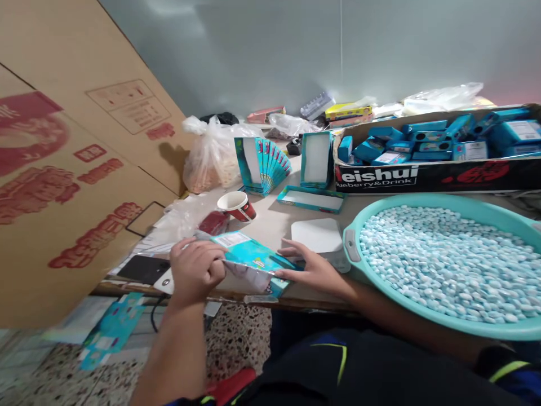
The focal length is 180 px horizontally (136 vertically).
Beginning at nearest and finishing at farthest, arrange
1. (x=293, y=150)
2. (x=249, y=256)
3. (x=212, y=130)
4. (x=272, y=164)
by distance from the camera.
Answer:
(x=249, y=256) < (x=272, y=164) < (x=212, y=130) < (x=293, y=150)

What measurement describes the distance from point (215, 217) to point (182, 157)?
0.47 metres

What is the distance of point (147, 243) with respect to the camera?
2.198 feet

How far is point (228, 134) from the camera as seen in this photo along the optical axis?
740 millimetres

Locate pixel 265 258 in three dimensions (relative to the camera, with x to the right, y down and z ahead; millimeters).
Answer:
(-9, 156, 387)

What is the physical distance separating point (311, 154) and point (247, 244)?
1.402 feet

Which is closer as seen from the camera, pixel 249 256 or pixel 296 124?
pixel 249 256

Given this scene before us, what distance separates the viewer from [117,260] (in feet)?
2.09

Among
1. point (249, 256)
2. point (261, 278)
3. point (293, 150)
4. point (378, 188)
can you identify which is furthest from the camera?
point (293, 150)

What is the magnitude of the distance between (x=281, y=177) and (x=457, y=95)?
903 mm

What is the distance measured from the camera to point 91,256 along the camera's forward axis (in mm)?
579

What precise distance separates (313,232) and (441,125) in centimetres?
57.3

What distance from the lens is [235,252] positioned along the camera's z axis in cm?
38.5

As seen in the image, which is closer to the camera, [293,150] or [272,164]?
[272,164]

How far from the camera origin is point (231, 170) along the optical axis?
0.73m

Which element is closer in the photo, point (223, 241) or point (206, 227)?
point (223, 241)

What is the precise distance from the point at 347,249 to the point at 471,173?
1.163 feet

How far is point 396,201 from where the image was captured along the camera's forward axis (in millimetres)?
387

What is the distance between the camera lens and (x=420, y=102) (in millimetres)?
768

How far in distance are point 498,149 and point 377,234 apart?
0.51m

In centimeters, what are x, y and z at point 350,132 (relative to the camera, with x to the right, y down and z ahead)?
(28.5, -33.5, 60.8)

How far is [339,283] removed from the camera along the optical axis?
301 millimetres

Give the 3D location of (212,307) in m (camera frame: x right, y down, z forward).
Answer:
(-0.347, 0.835, 1.144)
